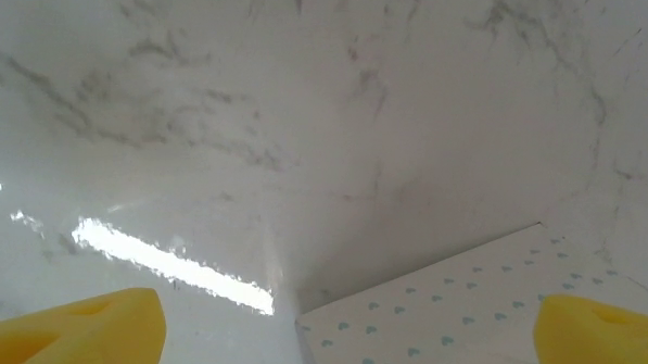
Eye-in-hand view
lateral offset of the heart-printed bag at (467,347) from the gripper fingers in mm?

35mm right.

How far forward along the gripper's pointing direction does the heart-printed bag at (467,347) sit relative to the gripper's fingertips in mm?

About 19mm.

